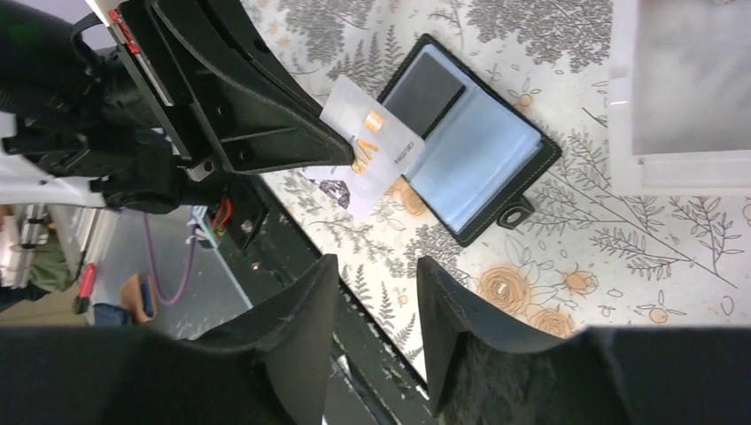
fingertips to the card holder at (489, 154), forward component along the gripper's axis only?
That'd be 141 mm.
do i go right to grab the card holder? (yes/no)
yes
